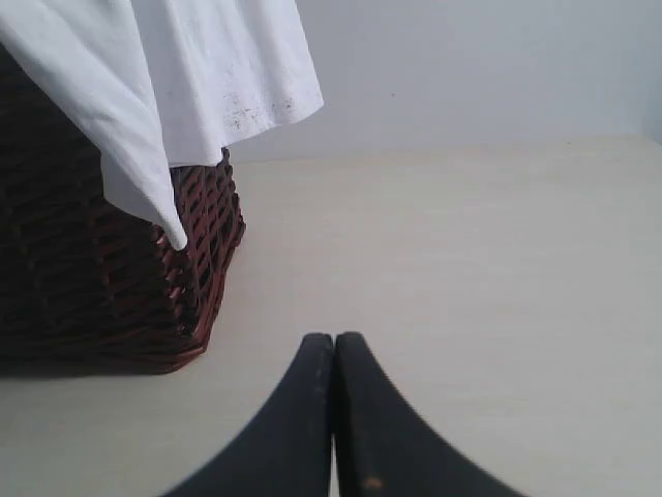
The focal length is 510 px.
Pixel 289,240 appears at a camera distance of 52 centimeters.
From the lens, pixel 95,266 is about 36 centimeters away.
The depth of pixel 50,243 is 34 centimeters.
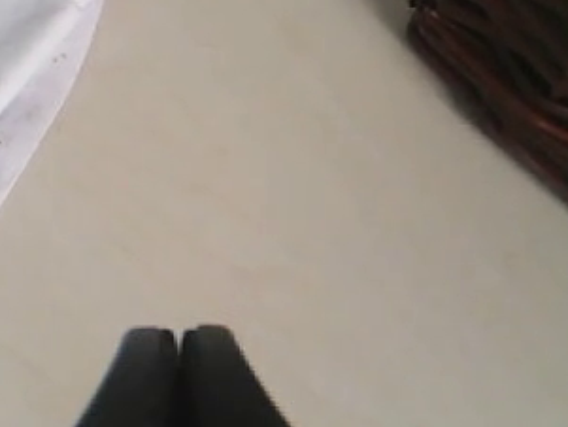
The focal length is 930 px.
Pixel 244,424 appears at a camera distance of 9 centimeters.
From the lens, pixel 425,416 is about 33 centimeters away.
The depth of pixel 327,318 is 34 centimeters.
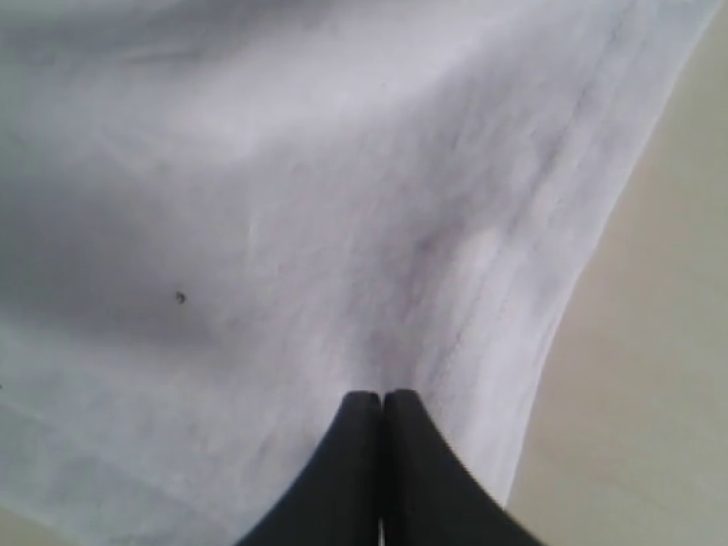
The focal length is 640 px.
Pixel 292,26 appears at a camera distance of 18 centimeters.
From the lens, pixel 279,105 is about 18 centimeters away.
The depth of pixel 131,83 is 18 centimeters.
